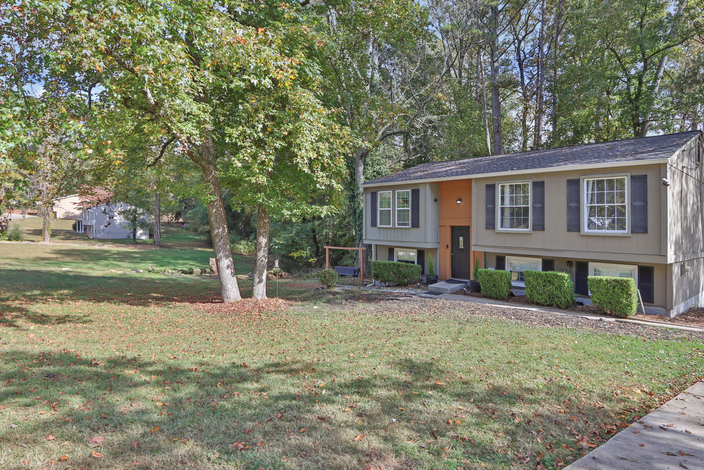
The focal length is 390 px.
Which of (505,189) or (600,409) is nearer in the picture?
(600,409)

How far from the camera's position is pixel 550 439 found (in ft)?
12.6

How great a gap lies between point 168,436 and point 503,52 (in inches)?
1040

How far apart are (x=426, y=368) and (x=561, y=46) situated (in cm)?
2406

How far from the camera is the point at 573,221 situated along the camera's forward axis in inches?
450

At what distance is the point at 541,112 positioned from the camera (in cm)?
2273

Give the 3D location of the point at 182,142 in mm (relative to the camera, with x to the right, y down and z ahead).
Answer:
(-3888, -2164, 9456)

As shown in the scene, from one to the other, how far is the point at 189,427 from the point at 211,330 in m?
4.73

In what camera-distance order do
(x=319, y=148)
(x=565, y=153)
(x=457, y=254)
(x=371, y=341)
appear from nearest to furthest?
1. (x=371, y=341)
2. (x=319, y=148)
3. (x=565, y=153)
4. (x=457, y=254)

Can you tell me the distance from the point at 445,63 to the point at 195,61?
1598cm

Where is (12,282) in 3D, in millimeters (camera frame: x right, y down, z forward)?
(-11695, 1634, 14786)

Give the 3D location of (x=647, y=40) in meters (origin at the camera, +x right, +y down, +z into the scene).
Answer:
(14.34, -9.39, 17.65)

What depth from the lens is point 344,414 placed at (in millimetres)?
4412

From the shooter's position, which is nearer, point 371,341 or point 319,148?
point 371,341

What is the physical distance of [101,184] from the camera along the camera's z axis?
12.0 metres

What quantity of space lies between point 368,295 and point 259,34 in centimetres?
832

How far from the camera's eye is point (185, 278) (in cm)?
2025

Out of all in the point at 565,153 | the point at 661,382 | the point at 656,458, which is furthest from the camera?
the point at 565,153

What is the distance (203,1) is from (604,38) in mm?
20643

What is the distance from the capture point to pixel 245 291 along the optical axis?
15121mm

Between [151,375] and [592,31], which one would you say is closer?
[151,375]

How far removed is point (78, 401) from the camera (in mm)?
4792

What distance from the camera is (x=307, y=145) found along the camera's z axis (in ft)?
30.8
